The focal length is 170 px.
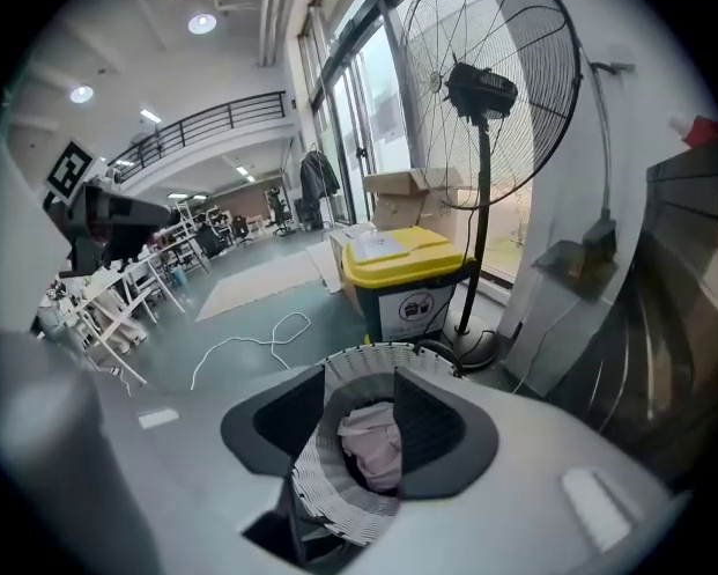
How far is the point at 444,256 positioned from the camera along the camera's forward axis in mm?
471

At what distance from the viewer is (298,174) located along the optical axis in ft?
12.21

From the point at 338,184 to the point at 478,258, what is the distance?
9.031 ft

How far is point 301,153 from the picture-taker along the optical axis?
125.94 inches

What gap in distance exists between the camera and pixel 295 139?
321.8cm

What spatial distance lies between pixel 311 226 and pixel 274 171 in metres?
3.27

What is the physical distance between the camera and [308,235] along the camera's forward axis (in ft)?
10.97

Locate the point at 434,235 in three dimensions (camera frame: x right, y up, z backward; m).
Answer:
(0.282, 0.193, -0.609)

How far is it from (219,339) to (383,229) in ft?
4.68

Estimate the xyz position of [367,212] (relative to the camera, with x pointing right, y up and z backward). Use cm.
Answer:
(11.0, 100.0, -220.5)

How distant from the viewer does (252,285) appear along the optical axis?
1.76 m

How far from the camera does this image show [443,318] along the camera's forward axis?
23.17 inches

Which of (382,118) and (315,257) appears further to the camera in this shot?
(315,257)

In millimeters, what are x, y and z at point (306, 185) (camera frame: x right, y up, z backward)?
(-837, 1638, -2499)

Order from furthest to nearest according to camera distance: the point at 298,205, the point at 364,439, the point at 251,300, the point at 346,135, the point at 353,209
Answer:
the point at 298,205
the point at 353,209
the point at 346,135
the point at 251,300
the point at 364,439

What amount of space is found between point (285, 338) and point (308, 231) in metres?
3.12

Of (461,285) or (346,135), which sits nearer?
(461,285)

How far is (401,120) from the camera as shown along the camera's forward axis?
1.12m

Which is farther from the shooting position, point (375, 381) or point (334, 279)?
point (334, 279)

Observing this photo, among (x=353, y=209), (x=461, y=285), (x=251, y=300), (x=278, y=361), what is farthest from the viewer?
(x=353, y=209)

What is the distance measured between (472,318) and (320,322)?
0.90 meters

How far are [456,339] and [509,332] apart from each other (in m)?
0.31

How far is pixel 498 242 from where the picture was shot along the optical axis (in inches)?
38.73
